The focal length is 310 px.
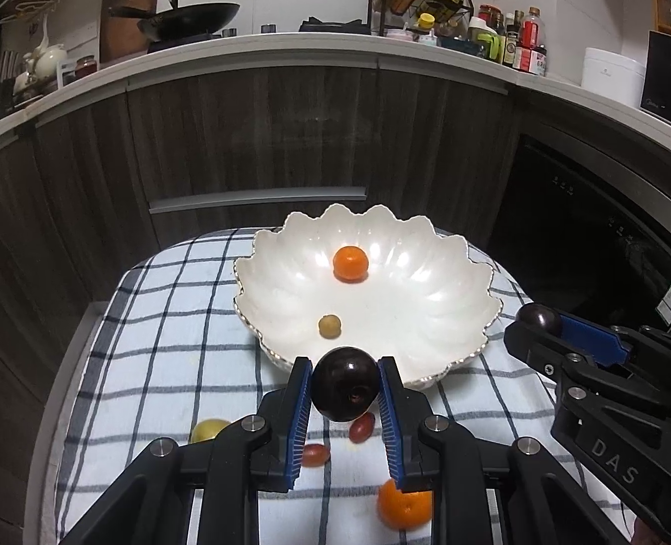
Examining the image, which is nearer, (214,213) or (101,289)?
(214,213)

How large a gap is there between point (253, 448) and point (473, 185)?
0.884 metres

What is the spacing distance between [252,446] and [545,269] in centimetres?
78.0

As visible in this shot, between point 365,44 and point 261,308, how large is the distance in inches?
22.80

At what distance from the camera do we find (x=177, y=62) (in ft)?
1.580

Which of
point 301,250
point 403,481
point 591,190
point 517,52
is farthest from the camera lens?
point 517,52

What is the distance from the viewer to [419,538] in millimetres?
162

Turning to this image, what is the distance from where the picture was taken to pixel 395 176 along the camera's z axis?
757 millimetres

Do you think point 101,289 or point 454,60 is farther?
point 101,289

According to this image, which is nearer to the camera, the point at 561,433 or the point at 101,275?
the point at 561,433

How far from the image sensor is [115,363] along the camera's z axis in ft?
0.887

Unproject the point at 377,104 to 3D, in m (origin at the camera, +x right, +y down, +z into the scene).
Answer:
(0.094, -0.390, 0.634)

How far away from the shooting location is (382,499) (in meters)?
0.173

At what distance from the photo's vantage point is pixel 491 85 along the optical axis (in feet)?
1.980

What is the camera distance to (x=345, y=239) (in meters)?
0.425

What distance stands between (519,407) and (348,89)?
67.3 centimetres

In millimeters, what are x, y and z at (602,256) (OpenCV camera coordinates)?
(531, -41, 441)

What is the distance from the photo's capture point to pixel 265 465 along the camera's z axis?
0.061m

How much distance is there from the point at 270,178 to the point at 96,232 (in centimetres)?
56.7

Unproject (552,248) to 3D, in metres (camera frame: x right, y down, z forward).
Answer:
(0.514, -0.063, 0.598)

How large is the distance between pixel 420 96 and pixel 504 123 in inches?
10.21

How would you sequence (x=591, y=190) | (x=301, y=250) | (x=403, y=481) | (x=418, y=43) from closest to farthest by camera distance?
(x=403, y=481) → (x=301, y=250) → (x=591, y=190) → (x=418, y=43)

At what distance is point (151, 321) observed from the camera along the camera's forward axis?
32.5 centimetres
